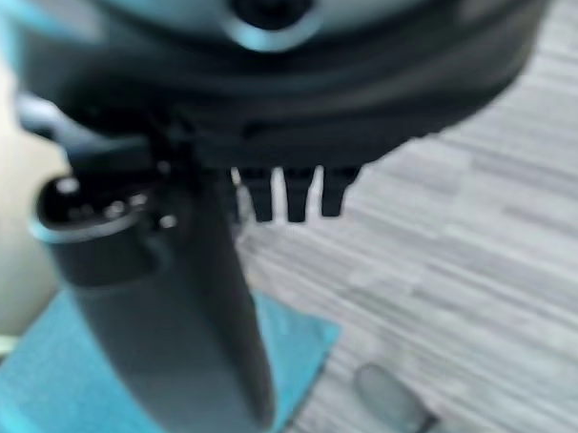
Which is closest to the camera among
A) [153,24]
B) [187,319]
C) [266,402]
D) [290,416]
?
[153,24]

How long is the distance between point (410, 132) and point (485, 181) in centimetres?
58.5

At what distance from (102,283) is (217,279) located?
2.5 cm

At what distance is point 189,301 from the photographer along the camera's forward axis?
0.232 feet

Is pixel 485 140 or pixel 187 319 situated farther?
pixel 485 140

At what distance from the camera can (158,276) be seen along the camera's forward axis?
6.4cm

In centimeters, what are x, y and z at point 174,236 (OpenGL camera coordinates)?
(-2.5, -0.4, -6.3)

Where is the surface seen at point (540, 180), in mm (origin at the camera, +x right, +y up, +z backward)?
(453, 64, -517)

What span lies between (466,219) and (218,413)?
1.813 ft

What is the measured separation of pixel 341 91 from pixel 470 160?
2.013 feet

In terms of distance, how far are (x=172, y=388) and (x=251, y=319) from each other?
0.098 feet

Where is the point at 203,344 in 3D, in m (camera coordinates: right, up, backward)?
(-0.023, -0.035, -0.078)

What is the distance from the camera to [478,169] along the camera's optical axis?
0.548 m

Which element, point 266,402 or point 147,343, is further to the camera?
point 266,402

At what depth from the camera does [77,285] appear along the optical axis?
6.3cm

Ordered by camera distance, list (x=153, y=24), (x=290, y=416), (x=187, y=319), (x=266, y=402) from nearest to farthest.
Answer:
(x=153, y=24), (x=187, y=319), (x=266, y=402), (x=290, y=416)

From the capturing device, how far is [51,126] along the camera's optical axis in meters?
0.055

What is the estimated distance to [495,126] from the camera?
0.568 meters

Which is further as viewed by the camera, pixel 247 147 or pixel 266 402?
pixel 266 402

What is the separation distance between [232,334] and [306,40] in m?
0.074

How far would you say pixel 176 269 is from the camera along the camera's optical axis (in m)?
0.066

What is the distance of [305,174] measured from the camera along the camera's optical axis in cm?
9.8

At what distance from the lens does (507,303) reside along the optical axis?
0.463 metres
